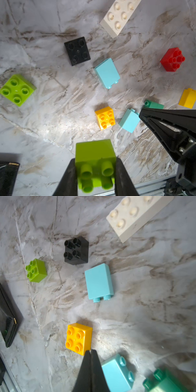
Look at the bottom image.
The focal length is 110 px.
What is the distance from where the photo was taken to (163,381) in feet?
0.356

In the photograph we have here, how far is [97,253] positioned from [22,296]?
207 mm

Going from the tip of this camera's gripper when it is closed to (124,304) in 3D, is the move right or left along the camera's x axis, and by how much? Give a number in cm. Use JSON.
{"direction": "right", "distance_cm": 3.9}

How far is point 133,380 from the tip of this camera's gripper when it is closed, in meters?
0.067

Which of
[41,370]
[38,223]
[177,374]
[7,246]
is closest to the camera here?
[177,374]

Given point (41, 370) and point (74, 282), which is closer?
point (74, 282)

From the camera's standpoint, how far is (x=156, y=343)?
12.5cm

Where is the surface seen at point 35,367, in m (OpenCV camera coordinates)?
(-0.128, 0.140, 0.217)

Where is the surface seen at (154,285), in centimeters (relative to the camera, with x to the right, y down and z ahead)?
(6.3, -0.9, 12.8)

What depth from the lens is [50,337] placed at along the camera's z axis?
0.659 feet

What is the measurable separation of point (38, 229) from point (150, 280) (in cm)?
24.6

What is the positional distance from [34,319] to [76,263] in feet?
0.479

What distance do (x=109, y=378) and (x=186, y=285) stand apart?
0.126 metres

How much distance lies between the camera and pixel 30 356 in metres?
0.225

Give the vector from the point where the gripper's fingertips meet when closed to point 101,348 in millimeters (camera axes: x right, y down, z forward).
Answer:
(11, 20, 58)

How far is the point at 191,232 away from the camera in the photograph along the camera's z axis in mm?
115

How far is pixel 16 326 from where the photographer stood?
0.771 ft

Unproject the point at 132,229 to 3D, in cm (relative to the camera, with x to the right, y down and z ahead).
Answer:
(4.0, -7.1, 13.2)

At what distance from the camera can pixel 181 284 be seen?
0.117 metres

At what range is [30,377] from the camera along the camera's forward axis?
0.223 m

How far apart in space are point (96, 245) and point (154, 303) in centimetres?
10.7

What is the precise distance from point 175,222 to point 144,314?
0.097 m

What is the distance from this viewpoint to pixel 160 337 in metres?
0.124

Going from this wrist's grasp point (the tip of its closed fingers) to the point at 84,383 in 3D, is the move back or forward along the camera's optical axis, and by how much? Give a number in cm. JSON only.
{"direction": "back", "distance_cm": 3.4}

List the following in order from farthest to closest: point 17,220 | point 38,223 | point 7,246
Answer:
point 7,246, point 17,220, point 38,223

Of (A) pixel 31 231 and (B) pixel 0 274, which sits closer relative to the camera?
(A) pixel 31 231
